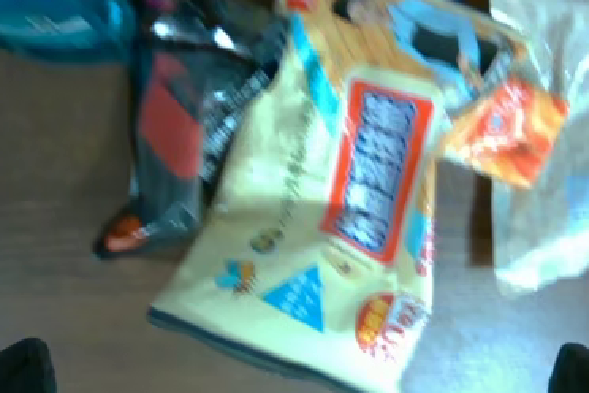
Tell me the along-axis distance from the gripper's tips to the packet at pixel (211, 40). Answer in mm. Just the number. 186
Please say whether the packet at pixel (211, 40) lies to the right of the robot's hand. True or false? False.
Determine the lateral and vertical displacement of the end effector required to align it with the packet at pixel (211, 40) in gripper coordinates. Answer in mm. left: 44, up: 29
